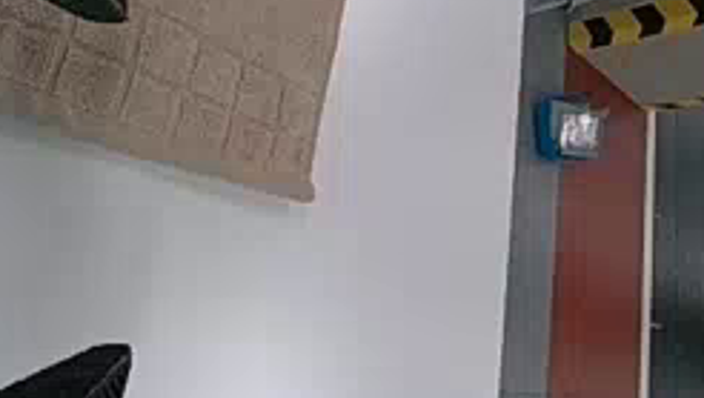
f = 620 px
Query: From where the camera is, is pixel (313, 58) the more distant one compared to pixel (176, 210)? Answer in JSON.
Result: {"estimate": true}
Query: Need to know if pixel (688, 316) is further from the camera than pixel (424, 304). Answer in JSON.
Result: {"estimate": true}
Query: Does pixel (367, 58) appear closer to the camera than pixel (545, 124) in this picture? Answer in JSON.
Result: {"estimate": true}
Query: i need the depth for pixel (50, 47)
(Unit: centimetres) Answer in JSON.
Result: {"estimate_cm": 27.0}
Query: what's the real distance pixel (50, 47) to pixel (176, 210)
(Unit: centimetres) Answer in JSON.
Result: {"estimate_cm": 9.3}
